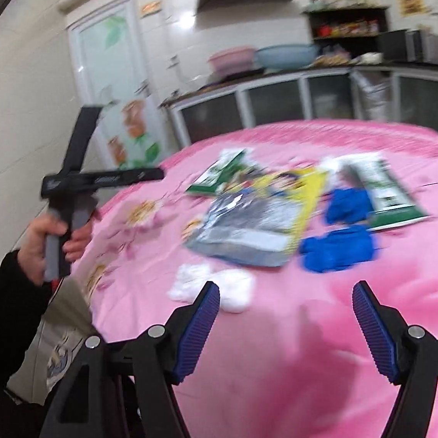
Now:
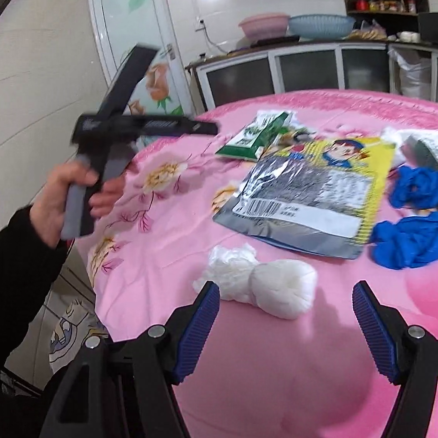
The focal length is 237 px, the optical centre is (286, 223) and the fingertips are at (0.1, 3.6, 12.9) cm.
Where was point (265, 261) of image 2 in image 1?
[218, 273]
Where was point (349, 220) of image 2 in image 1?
[282, 238]
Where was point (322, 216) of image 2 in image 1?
[263, 236]
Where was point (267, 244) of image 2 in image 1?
[222, 261]
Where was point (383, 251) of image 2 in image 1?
[310, 259]
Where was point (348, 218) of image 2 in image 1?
[281, 236]
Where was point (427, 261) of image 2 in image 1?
[348, 264]
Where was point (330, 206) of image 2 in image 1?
[269, 229]
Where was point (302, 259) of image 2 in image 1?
[247, 269]
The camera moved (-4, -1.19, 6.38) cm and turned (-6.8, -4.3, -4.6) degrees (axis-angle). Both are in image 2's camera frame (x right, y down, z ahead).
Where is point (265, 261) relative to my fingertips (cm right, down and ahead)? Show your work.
Same point in image 1: (218, 273)
Lens distortion: too large to triangulate
Depth ~ 21.1 cm
Right of the camera = (x - centre x) * depth / focal length = (265 - 286) * 21.1 / 237 = -1.9 cm
Down from the camera = (y - centre y) * depth / focal length = (261 - 223) * 21.1 / 237 = 3.4 cm
Offset = (right, down, depth) - fingertips = (-1.9, 3.4, 21.1) - (0.1, 3.6, 12.9) = (-2.0, -0.2, 8.2) cm
If I closed now, would that point be between the fingertips? no
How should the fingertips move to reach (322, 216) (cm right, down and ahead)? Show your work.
Same point in image 1: (263, 236)
Lens distortion: small
Without the rotation = (263, 236) rotated by (6.8, 4.3, 4.6) degrees = (281, 207)
Disparity in x = 281 - 322 = -41 px
Pixels from centre = 281 - 286 = -5 px
Depth = (focal length * move right - pixels from centre * move ahead) / disparity = (237 * (-4) - (-5) * 6.38) / (-41) = (-948 - (-31.9)) / (-41) = -916.1 / (-41) = 22.3 cm
Right of the camera = (x - centre x) * depth / focal length = (322 - 286) * 22.3 / 237 = 3.4 cm
Down from the camera = (y - centre y) * depth / focal length = (216 - 223) * 22.3 / 237 = -0.7 cm
Offset = (right, down, depth) - fingertips = (3.4, -0.7, 22.3) - (0.1, 3.6, 12.9) = (3.3, -4.3, 9.4) cm
If I closed now, would that point be between the fingertips? no
